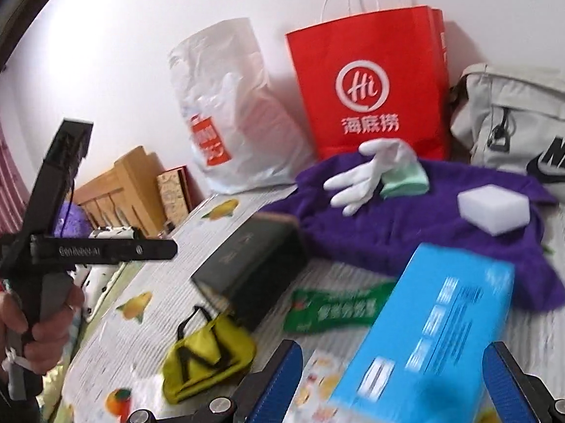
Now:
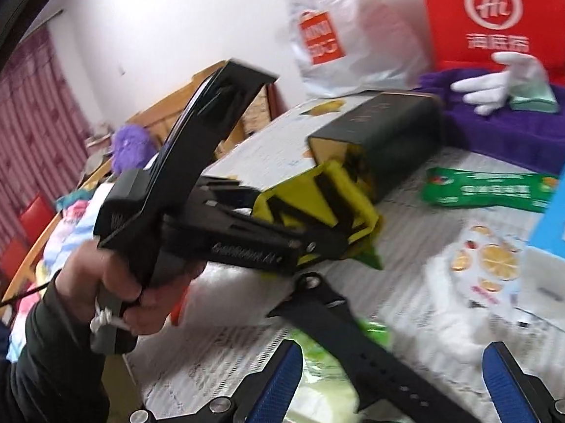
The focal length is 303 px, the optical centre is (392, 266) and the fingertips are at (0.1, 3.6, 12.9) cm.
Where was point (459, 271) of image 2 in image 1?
[302, 404]
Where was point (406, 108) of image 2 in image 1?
[263, 243]
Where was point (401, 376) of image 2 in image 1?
out of view
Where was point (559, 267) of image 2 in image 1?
[355, 415]
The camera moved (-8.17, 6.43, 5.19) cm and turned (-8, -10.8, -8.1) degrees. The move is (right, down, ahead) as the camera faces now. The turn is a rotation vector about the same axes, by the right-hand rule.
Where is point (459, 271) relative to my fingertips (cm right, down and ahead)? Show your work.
In image 1: (302, 404)
Lens distortion: too large to triangulate
Depth ~ 18.0 cm
Right of the camera = (x - centre x) * depth / focal length = (459 - 392) * 18.0 / 303 = 4.0 cm
Down from the camera = (y - centre y) * depth / focal length = (271 - 266) * 18.0 / 303 = 0.3 cm
From the fingertips = (right, down, depth) - fingertips = (4.0, 0.3, 18.0) - (0.1, 3.6, 12.9) = (3.9, -3.3, 5.1) cm
Would the fingertips close on that exact spot? no
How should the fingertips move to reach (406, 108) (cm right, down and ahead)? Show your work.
In image 1: (263, 243)
Lens distortion: too large to triangulate
Depth ~ 25.2 cm
Right of the camera ~ 1.2 cm
Down from the camera ~ -14.6 cm
From the fingertips = (right, down, depth) - fingertips = (1.2, -14.6, 25.2) - (0.1, 3.6, 12.9) = (1.1, -18.2, 12.3) cm
Would the fingertips close on that exact spot? no
